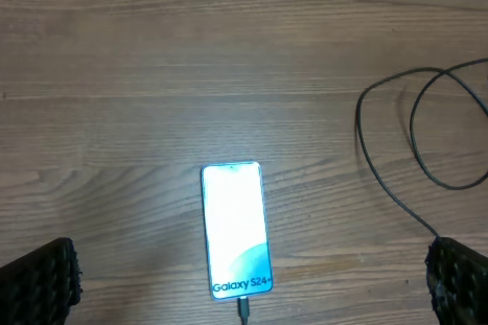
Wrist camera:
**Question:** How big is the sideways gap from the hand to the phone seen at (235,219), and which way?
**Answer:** left by 0.8 centimetres

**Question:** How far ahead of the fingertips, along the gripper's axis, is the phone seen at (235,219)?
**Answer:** 25.8 centimetres

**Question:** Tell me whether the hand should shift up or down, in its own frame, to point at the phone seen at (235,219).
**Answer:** down

